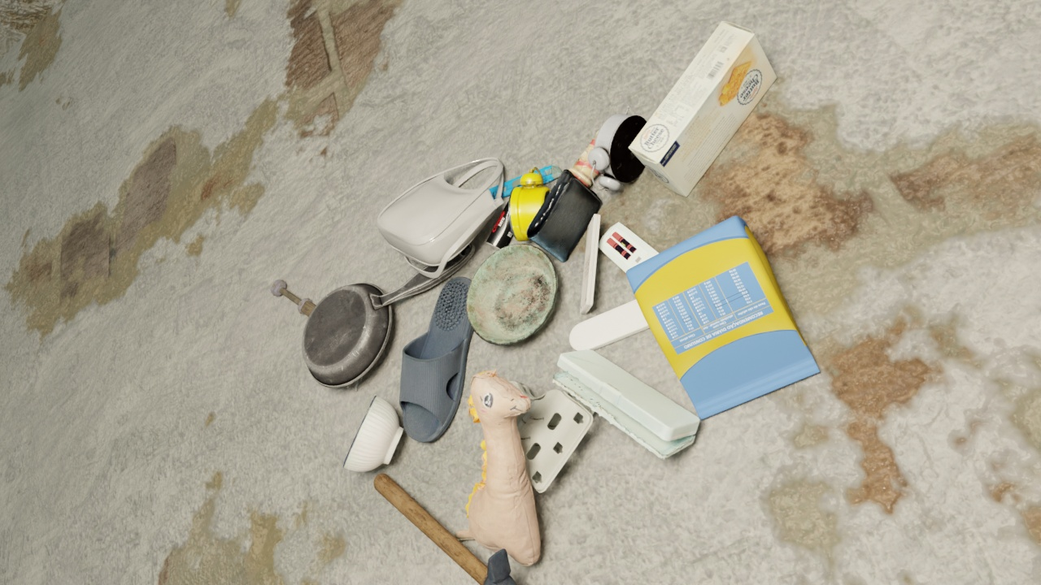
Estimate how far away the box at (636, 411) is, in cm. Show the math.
Opposite edges: (558, 358), (692, 443)
True size ≈ 20.2 cm
Size in pixels = √((692 - 558)² + (443 - 358)²) = 159 px
Focal length ≈ 750 px
Depth = focal length × true size / size in pixels = 750 × 20.2 / 159 = 95.3 cm
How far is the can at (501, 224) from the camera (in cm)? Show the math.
Opposite edges: (509, 206), (487, 242)
True size ≈ 6.7 cm
Size in pixels = √((509 - 487)² + (242 - 206)²) = 42 px
Depth = focal length × true size / size in pixels = 750 × 6.7 / 42 = 119.6 cm
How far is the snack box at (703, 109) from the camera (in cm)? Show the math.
Opposite edges: (756, 37), (654, 175)
True size ≈ 23.1 cm
Size in pixels = √((756 - 654)² + (175 - 37)²) = 172 px
Depth = focal length × true size / size in pixels = 750 × 23.1 / 172 = 100.7 cm
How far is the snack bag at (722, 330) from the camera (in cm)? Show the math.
Opposite edges: (682, 241), (760, 397)
True size ≈ 21.2 cm
Size in pixels = √((760 - 682)² + (397 - 241)²) = 174 px
Depth = focal length × true size / size in pixels = 750 × 21.2 / 174 = 91.4 cm
